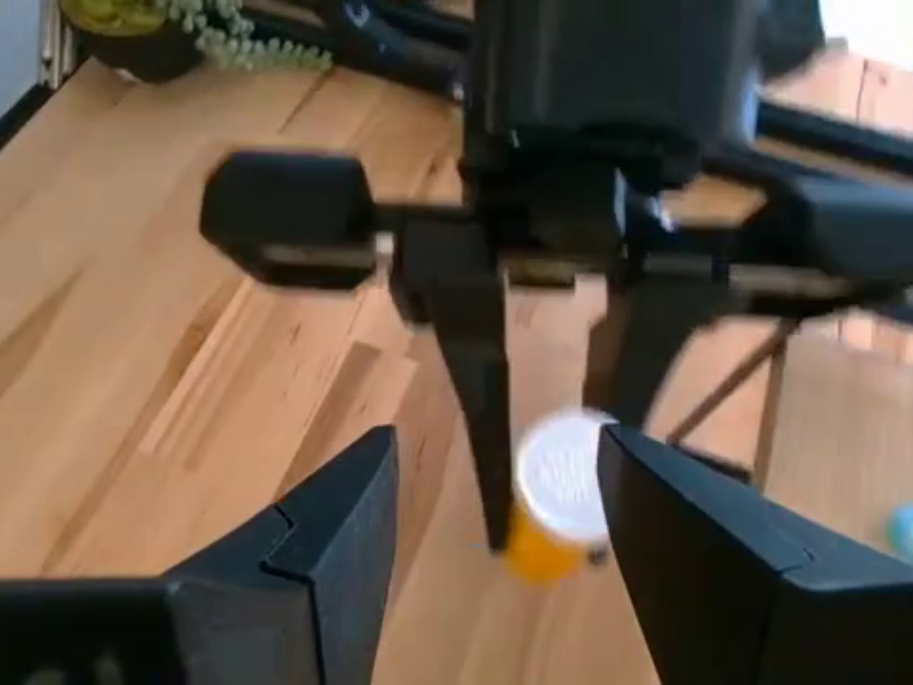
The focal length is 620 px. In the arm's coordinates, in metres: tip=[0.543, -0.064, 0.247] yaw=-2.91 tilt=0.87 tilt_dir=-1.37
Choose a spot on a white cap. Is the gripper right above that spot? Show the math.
White cap: pixel (558, 450)
Where the gripper would land: (454, 604)
Offset right in the picture ≈ 0.011 m
Offset up in the picture ≈ 0.004 m
Picture right, in the arm's axes = (cos(yaw), sin(yaw)) = (cos(-2.91), sin(-2.91)) = (-0.973, -0.230)
Picture up, in the arm's axes = (-sin(yaw), cos(yaw)) = (0.230, -0.973)
Move = offset right × picture right + offset up × picture up = 0.011 × (-0.973, -0.230) + 0.004 × (0.230, -0.973) = (-0.010, -0.006) m
Target = tip + move = (0.543, -0.064) + (-0.010, -0.006) = (0.533, -0.070) m
Distance to move = √((-0.010)² + (-0.006)²) = 0.012 m
Lined up (within 0.02 m)? 0.012 < 0.02, so yes
